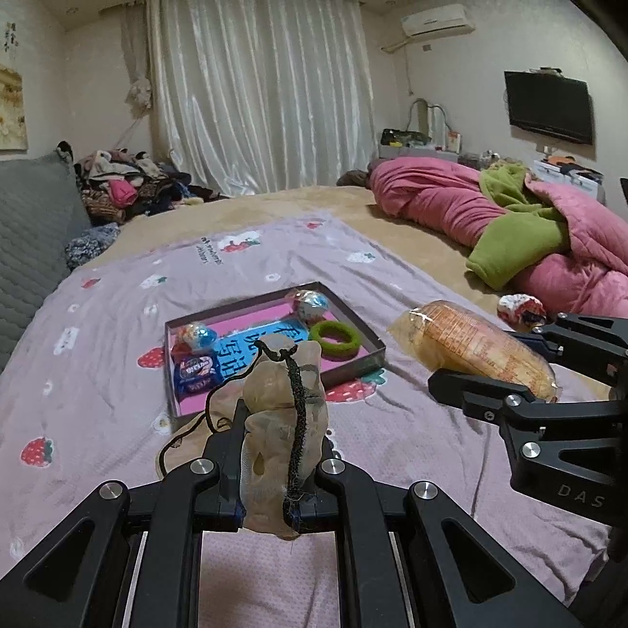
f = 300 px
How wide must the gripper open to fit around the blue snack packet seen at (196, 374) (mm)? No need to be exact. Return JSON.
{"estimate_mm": 68}

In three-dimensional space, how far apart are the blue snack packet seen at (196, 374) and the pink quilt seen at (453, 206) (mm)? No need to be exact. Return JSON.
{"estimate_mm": 850}

